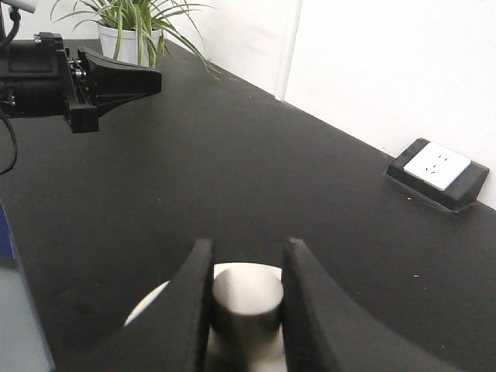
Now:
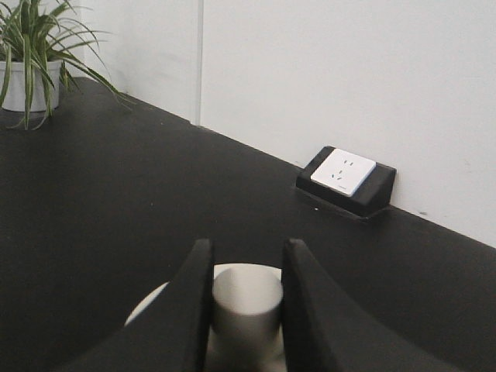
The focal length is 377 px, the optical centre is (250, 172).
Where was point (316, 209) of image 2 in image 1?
[408, 199]
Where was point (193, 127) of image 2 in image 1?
[277, 102]
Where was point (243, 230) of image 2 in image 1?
[347, 213]
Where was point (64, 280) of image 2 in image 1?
[214, 242]
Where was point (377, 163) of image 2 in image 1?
[472, 162]
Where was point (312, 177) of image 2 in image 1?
[405, 168]
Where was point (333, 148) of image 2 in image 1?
[427, 141]
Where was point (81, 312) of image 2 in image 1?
hidden
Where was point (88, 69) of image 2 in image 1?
[181, 36]
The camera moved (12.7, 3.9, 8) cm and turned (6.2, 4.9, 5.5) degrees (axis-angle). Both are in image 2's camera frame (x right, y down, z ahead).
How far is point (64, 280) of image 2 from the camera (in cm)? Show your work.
Match in image 1: (214, 242)
Lens distortion: small
With the camera's turn undone = (214, 242) rotated by (-6.2, -4.9, -5.5) degrees = (189, 291)
Parallax in x = 189 - 64 = 125 px
Pixels from centre = 189 - 250 = -61 px
Depth = (focal length * move right - pixels from centre * move ahead) / parallax = (377 * 12.7 - (-61) * 8) / 125 = (4787.9 - (-488)) / 125 = 5275.9 / 125 = 42.2 cm
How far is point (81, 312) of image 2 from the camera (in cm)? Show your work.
Match in image 1: hidden, so can't triangulate
Depth: about 38.7 cm
